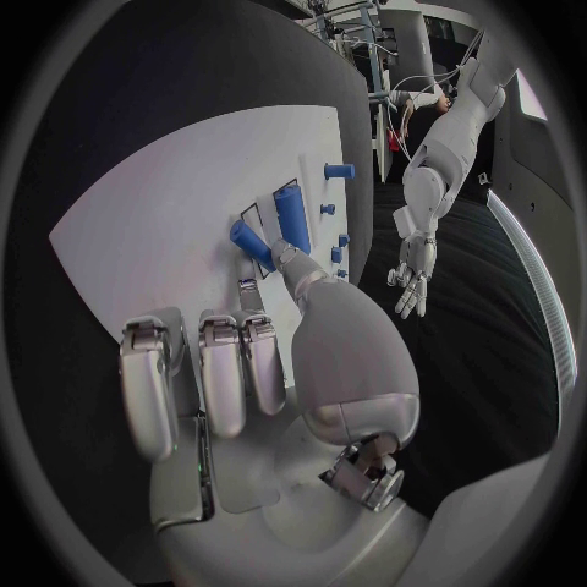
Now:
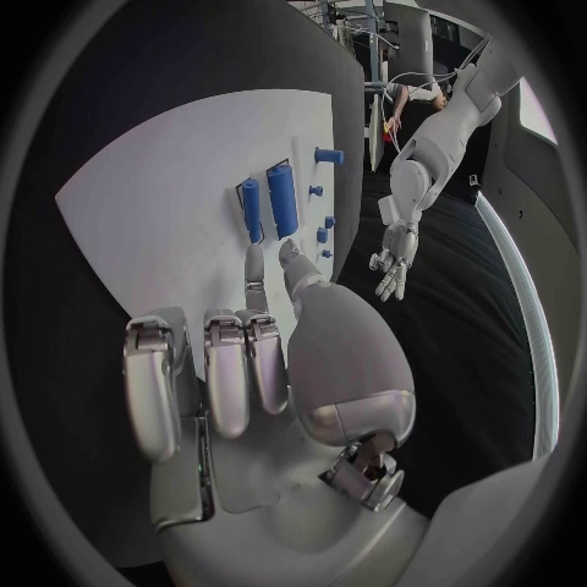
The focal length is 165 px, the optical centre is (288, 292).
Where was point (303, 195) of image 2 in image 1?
[315, 214]
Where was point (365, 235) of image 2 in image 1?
[379, 248]
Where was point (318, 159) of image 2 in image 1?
[328, 176]
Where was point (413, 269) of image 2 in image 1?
[433, 280]
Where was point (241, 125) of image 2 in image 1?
[243, 146]
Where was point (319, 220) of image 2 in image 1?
[333, 239]
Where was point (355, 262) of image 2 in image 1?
[371, 277]
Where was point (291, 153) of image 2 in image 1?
[299, 172]
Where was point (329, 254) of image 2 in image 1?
[344, 274]
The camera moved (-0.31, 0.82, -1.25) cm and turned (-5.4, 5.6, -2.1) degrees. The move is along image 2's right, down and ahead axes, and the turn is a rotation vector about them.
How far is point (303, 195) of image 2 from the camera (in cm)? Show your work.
Match in image 1: (315, 214)
Lens distortion: too large to triangulate
Depth ≈ 23.1 cm
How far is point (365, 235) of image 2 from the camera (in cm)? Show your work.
Match in image 1: (379, 248)
Lens distortion: too large to triangulate
Depth ≈ 137.5 cm
